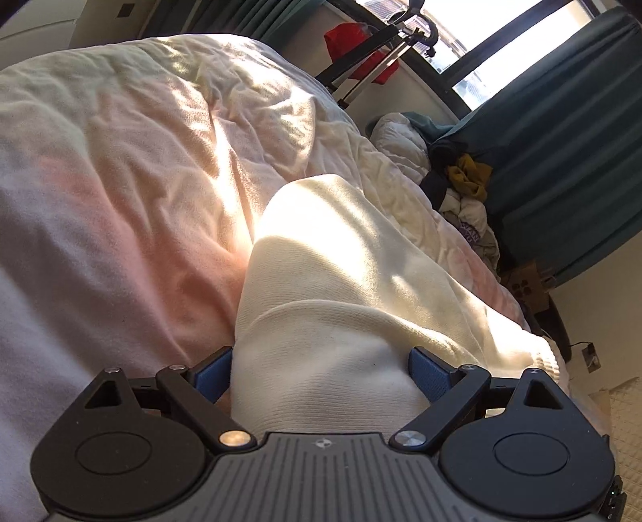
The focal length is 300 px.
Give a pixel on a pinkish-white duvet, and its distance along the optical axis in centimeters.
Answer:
[120, 180], 15.2 centimeters

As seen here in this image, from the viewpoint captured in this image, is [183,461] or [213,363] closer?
[183,461]

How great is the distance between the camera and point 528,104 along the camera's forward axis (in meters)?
1.027

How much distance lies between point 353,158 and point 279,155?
184mm

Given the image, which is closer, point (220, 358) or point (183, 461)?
point (183, 461)

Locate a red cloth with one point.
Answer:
(344, 41)

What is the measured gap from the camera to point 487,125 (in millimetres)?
1146

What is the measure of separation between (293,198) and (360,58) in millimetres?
743

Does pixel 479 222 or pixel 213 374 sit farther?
pixel 479 222

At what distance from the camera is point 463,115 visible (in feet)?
4.330

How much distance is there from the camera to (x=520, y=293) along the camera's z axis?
1.497m

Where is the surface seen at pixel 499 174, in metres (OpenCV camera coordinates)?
(0.939, -0.575, 1.350)

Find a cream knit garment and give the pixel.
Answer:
(341,281)

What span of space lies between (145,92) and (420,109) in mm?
1455

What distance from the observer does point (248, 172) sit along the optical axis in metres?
0.246

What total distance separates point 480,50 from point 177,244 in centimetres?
177.4

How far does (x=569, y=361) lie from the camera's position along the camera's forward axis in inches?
51.24

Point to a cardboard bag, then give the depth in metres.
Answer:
(525, 285), 1.472 metres

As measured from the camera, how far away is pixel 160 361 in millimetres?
130

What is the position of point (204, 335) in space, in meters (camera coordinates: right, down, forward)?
(-0.068, 0.031, 0.158)

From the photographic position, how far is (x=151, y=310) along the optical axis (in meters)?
0.137
